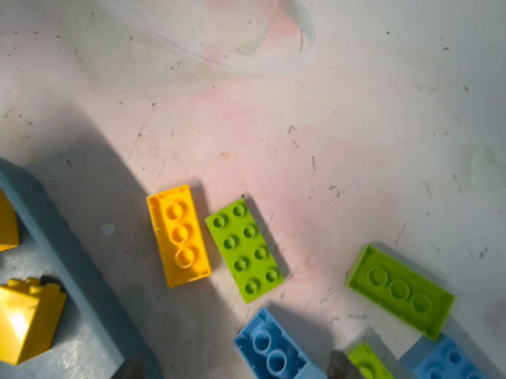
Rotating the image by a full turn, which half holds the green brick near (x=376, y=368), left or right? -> right
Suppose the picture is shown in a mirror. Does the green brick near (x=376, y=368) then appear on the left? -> yes
